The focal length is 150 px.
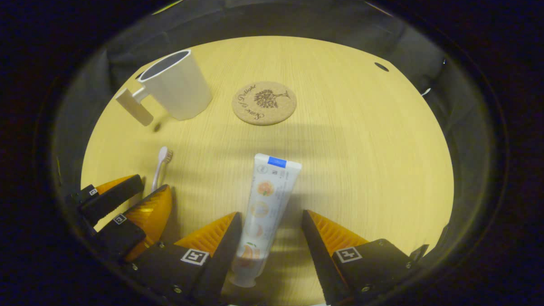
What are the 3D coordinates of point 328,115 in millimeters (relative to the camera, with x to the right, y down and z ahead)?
(80, -61, 190)

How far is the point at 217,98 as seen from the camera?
204mm

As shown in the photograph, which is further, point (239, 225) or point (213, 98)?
point (213, 98)

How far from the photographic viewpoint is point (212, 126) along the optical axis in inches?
7.22

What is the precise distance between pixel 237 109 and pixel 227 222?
15.7 centimetres

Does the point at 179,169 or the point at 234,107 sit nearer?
the point at 179,169

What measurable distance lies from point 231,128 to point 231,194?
0.307 ft

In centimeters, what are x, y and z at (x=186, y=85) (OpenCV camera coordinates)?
(-10.2, -9.4, 13.5)

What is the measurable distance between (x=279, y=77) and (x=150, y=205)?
0.910 ft

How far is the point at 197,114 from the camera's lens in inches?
7.45

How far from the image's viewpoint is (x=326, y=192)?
0.149 metres

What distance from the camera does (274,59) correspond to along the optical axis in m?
0.250

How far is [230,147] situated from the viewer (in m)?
0.171

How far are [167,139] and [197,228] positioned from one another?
0.148 m

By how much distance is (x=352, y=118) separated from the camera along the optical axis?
189mm

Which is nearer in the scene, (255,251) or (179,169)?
(255,251)

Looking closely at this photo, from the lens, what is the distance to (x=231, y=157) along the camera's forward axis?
16.6 cm

